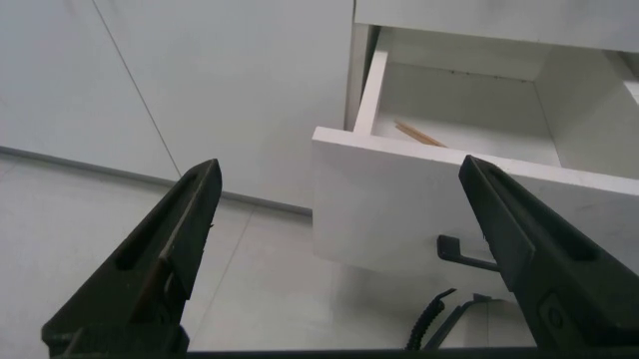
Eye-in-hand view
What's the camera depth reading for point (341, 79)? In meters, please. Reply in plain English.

Somewhere near 0.428 m.

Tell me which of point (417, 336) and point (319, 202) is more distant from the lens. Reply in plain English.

I'd go with point (417, 336).

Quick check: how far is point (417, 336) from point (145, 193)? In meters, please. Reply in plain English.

Around 0.707 m, point to point.

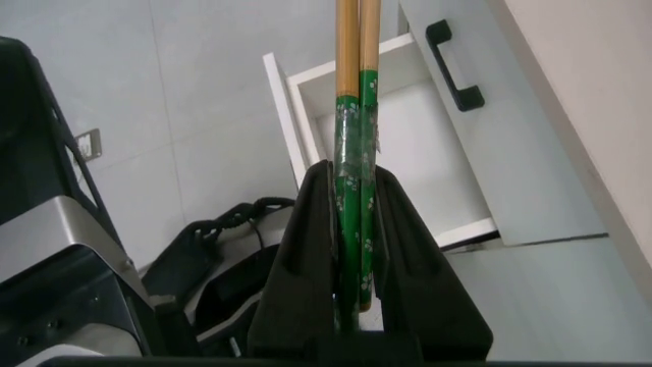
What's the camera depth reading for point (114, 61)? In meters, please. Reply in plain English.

Somewhere near 1.289 m.

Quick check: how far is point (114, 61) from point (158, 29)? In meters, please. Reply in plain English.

Around 0.221 m, point to point.

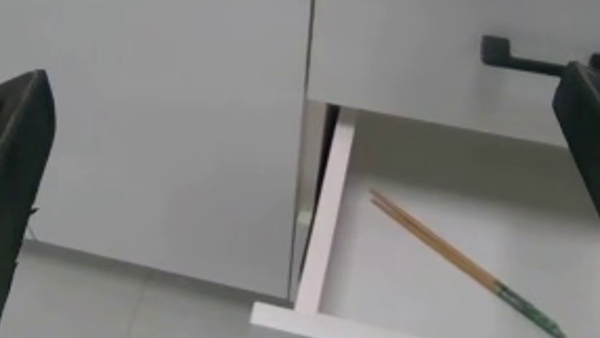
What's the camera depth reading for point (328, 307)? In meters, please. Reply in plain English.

Somewhere near 0.641 m.

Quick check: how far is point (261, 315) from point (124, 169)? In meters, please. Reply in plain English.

Around 0.297 m, point to point.

